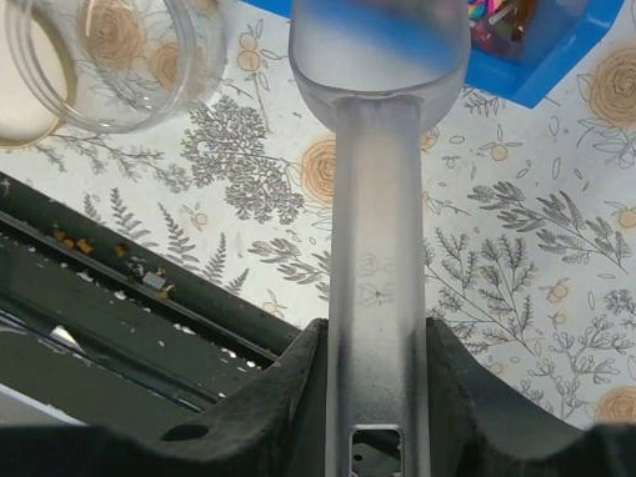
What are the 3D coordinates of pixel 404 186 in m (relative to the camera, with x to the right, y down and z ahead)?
(0.023, -0.013, 0.140)

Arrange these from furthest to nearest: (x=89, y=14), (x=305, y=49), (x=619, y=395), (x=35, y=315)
(x=35, y=315) > (x=619, y=395) > (x=89, y=14) > (x=305, y=49)

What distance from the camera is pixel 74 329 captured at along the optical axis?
40.1 centimetres

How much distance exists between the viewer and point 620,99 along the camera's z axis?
285 millimetres

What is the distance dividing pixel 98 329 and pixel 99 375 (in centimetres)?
3.7

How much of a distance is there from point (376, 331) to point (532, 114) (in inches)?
8.70

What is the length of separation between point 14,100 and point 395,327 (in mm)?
311

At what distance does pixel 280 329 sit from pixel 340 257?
10.01 inches

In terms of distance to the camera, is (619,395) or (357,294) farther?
(619,395)

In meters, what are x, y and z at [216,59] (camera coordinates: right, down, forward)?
(-0.056, -0.101, 0.317)

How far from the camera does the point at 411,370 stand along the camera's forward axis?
12.4cm

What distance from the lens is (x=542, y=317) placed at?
33.8cm

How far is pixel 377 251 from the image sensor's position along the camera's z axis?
0.13m

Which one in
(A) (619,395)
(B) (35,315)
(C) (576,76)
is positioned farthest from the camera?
(B) (35,315)

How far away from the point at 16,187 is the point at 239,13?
193mm

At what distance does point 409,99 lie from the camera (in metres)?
0.15

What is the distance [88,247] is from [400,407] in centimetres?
32.5

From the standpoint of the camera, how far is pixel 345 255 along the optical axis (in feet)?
0.44

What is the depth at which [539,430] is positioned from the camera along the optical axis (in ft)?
0.22

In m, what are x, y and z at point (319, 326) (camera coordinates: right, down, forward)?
(0.001, 0.022, 0.132)

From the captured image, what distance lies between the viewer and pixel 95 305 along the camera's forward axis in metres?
0.39

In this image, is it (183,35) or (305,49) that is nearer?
(305,49)

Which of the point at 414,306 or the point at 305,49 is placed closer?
the point at 414,306
